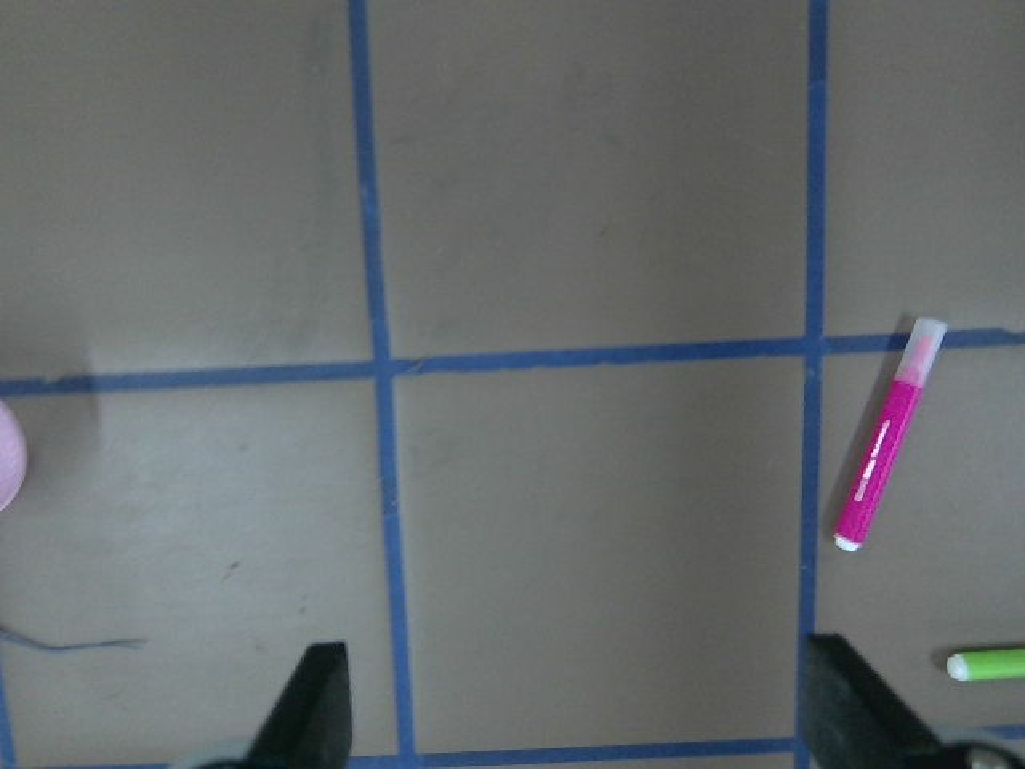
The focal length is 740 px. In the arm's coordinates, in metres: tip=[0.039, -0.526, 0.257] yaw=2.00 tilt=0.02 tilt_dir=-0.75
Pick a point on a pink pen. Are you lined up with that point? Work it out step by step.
Pink pen: pixel (926, 335)
Spot straight below the gripper: (548, 439)
Offset right in the image: about 0.208 m
Offset up in the image: about 0.055 m
Image right, in the arm's axes = (cos(yaw), sin(yaw)) = (cos(2.00), sin(2.00)) = (-0.416, 0.909)
Image up, in the arm's axes = (-sin(yaw), cos(yaw)) = (-0.909, -0.416)
Move = offset right * image right + offset up * image up = 0.208 * (-0.416, 0.909) + 0.055 * (-0.909, -0.416) = (-0.137, 0.166) m
Goal = tip + move = (0.039, -0.526) + (-0.137, 0.166) = (-0.098, -0.360) m
Distance to move = sqrt((-0.137)^2 + 0.166^2) = 0.215 m
Lined up (within 0.02 m)? 0.215 >= 0.02, so no
